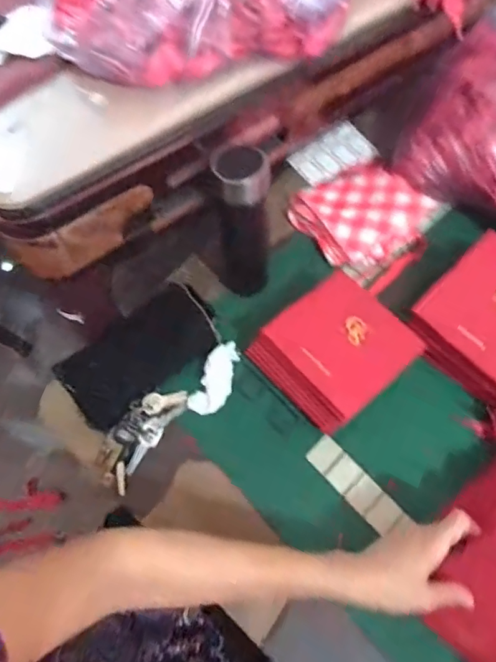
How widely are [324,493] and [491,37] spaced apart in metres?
0.64

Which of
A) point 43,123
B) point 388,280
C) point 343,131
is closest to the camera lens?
point 43,123

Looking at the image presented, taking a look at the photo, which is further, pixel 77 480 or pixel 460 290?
pixel 77 480

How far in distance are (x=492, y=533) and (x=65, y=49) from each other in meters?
0.61

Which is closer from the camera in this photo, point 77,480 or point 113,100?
point 113,100

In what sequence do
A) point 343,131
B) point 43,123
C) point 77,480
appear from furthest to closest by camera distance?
1. point 77,480
2. point 343,131
3. point 43,123

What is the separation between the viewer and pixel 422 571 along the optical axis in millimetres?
457

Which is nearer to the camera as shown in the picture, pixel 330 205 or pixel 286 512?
pixel 286 512

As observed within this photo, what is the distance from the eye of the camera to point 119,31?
1.377ft

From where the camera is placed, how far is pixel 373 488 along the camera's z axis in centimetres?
56.2

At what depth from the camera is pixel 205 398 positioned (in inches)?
23.52

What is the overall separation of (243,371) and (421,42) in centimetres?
47.8

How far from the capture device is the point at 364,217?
673mm

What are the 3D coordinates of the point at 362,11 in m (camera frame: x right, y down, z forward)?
(0.124, -0.345, 0.523)

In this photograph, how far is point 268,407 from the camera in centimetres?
61.2

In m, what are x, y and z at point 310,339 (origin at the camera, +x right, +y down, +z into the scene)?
(0.074, 0.010, 0.577)

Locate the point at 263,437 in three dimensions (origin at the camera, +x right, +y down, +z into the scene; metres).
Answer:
(0.020, 0.134, 0.608)

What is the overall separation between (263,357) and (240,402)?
8.0cm

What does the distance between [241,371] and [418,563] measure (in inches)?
11.48

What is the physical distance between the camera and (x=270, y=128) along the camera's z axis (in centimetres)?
55.3

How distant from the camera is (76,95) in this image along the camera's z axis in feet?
1.49

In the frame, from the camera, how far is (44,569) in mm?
339

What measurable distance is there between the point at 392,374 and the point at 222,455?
0.773 feet
